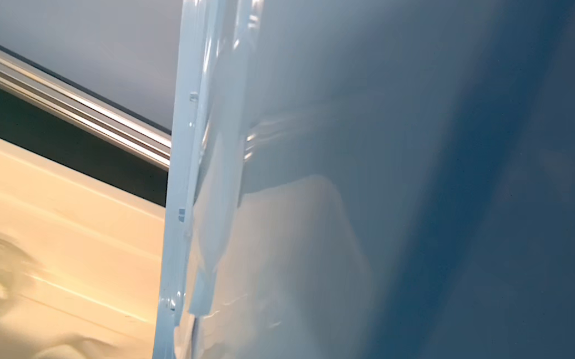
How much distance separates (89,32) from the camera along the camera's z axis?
1.375 ft

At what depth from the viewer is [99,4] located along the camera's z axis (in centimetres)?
39.4

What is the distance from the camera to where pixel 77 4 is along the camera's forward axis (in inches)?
15.62

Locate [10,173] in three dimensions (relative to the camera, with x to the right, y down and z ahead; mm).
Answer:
(-236, -5, 284)

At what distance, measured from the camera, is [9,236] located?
13.09 inches

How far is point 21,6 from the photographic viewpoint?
40.6 cm

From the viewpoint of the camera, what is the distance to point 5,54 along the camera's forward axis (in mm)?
425

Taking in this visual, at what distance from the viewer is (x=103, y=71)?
452 mm

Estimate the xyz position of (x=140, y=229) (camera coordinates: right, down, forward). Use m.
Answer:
(-0.126, 0.039, 0.301)

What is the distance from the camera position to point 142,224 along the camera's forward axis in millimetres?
297
